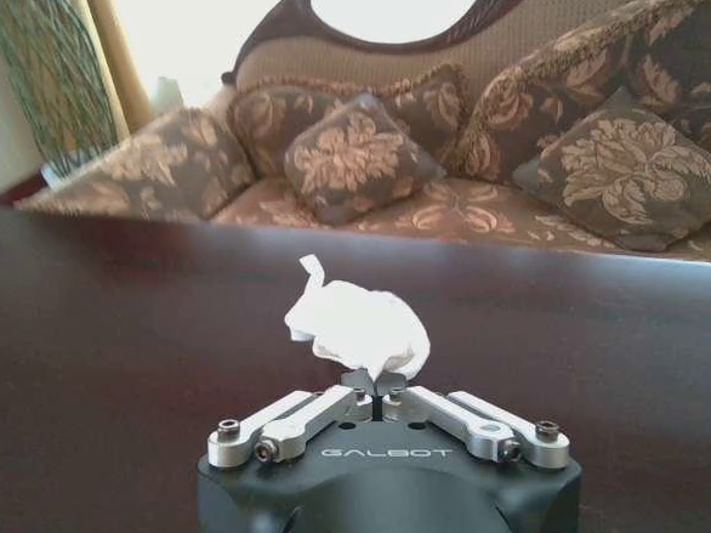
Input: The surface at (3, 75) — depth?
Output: 2218 mm
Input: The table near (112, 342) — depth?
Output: 322 mm
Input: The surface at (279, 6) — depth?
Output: 1480 mm
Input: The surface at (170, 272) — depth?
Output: 384 mm
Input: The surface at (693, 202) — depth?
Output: 982 mm
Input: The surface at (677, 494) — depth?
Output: 214 mm
